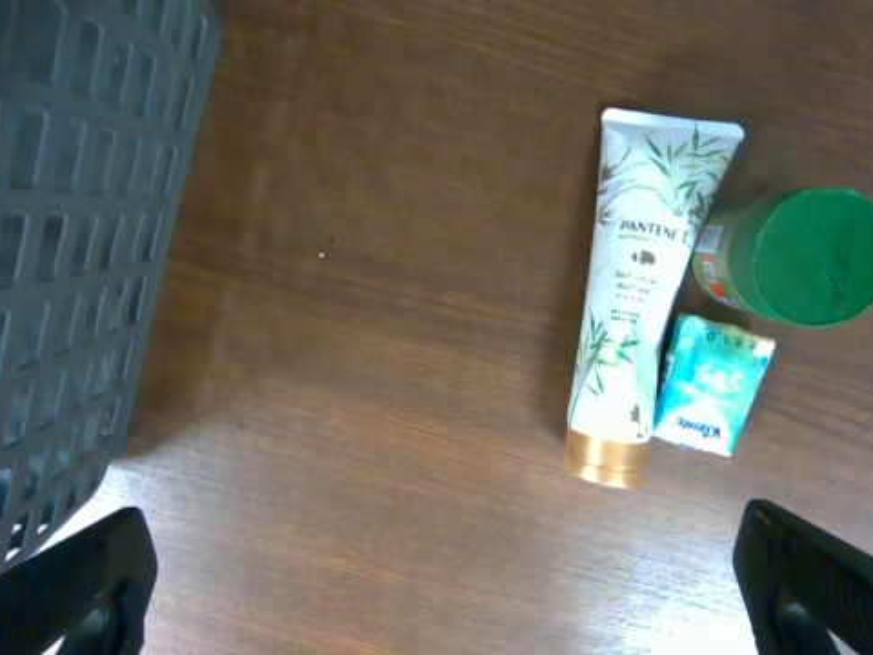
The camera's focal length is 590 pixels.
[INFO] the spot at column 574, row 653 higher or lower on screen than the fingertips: lower
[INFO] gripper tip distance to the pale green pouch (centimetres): 28.7
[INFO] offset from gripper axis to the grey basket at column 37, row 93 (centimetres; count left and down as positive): 13.8, -5.7
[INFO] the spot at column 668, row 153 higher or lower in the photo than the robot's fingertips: higher
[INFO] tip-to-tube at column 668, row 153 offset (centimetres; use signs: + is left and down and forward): -12.1, -1.6, 26.5
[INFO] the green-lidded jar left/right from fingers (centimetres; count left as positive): -16.1
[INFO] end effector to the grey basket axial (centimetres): 14.0
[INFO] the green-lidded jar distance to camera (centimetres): 27.4
